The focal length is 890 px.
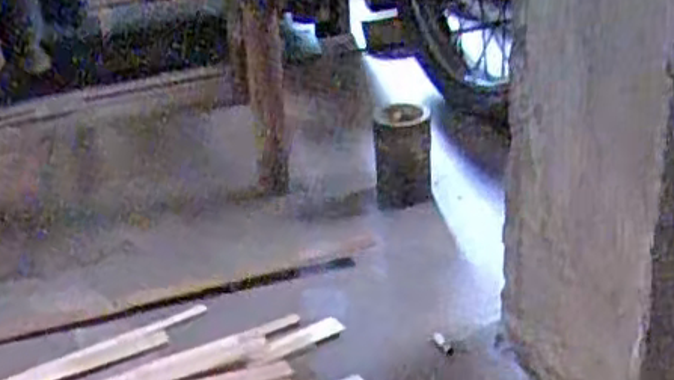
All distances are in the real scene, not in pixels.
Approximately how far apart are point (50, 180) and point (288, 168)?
0.315 metres

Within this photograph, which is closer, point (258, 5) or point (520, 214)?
point (520, 214)

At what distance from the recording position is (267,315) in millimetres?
946

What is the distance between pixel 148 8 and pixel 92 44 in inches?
7.13

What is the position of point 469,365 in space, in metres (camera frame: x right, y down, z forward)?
(0.119, 0.158, 0.821)

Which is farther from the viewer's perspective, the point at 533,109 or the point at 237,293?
the point at 237,293

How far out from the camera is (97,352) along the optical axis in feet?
2.926

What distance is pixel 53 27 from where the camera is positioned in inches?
56.53

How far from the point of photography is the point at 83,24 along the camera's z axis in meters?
1.417

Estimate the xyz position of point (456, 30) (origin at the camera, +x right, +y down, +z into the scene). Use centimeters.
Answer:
(22.0, -29.6, 167.0)

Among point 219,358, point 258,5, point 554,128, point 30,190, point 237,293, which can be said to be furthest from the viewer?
point 258,5

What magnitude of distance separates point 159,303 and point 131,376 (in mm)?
130

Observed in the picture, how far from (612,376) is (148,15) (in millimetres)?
885

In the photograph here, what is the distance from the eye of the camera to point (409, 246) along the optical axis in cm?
104.2

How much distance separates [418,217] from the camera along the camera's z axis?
1.098m

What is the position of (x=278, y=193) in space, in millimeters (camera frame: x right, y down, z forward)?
(-80, 5, 1213)

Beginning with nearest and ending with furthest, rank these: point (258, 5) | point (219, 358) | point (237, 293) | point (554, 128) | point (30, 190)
point (554, 128) < point (219, 358) < point (237, 293) < point (30, 190) < point (258, 5)

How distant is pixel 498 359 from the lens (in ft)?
2.717

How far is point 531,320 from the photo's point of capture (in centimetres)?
82.6

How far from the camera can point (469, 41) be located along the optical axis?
5.372ft

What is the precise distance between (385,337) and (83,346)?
0.306 metres

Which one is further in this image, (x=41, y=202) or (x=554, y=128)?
(x=41, y=202)

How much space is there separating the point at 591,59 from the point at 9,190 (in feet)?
2.603
